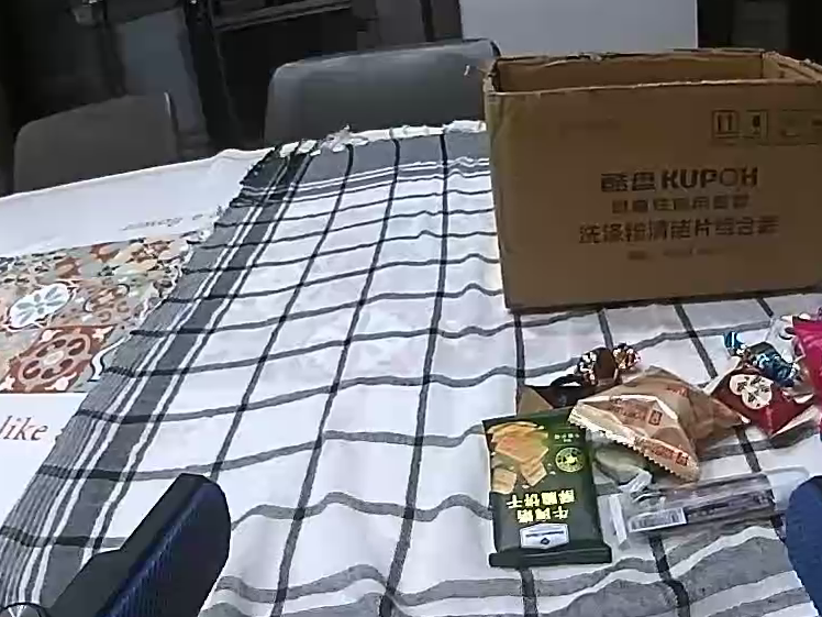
Would a sleeve tailored to the cardboard box at (665,173) be too loose on the dark green packet at (543,471)?
Answer:
yes
From which side should air be blown at the cardboard box at (665,173) to move it away from the photo's middle, left or right?
Answer:
left
